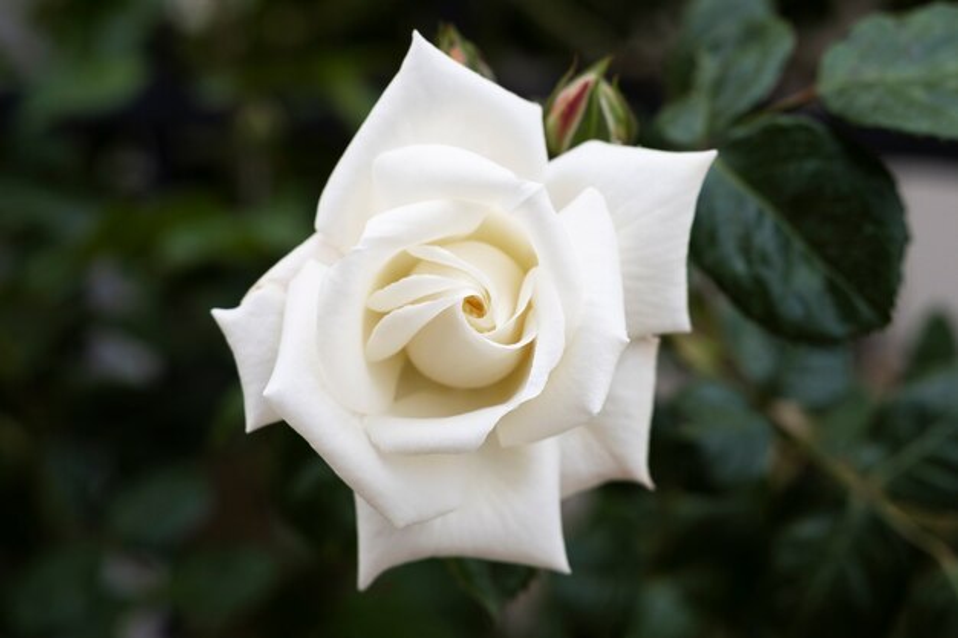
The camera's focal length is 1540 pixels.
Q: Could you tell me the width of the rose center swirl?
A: Somewhere near 2.9 centimeters.
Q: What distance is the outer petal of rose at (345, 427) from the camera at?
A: It's roughly 26.6 centimeters from the lens.
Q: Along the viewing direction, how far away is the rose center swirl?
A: About 26.7 centimeters.
